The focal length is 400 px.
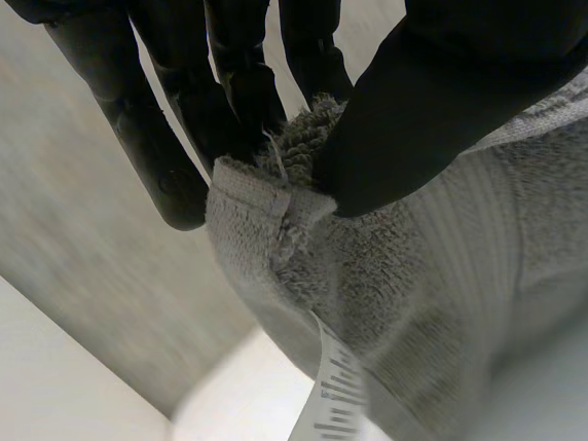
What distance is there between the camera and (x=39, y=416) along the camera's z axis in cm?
47.1

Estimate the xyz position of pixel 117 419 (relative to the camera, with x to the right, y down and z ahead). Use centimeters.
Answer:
(-25.2, 28.6, 57.1)

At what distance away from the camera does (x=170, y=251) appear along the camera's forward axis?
68.0 cm

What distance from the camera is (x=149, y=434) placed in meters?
0.601

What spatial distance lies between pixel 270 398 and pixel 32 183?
481 mm

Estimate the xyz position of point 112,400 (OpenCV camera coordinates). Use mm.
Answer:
(-273, 271, 601)

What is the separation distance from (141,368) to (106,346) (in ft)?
0.228

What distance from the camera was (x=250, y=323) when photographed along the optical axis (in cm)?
72.5

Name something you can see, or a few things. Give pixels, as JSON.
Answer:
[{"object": "printed care label", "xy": [325, 426]}]

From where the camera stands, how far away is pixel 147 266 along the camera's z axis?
674 mm

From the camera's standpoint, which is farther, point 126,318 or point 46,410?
point 126,318

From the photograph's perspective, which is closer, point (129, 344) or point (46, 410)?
point (46, 410)

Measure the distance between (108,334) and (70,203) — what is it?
0.226 metres

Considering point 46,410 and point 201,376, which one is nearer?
point 46,410

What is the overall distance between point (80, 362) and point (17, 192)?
278mm

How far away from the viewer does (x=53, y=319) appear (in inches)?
25.46

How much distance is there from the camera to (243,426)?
0.514m

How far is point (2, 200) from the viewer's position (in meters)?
0.610
